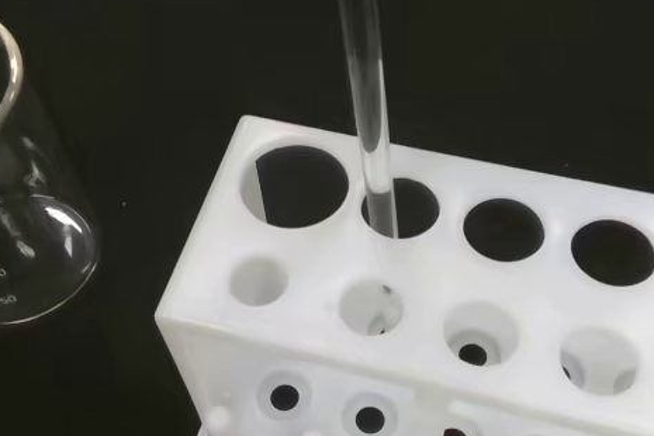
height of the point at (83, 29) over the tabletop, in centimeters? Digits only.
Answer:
0.0
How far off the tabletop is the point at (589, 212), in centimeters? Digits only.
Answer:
8.7
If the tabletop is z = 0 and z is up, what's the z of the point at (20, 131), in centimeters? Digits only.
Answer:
8.4
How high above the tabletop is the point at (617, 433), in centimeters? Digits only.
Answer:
8.6
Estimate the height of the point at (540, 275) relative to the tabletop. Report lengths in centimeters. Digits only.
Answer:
8.6
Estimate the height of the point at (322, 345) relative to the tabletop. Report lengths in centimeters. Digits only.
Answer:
8.7
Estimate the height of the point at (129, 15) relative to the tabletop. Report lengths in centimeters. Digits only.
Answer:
0.0
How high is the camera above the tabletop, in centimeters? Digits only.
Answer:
28.2
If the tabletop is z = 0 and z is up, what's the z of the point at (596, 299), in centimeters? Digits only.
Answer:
8.7
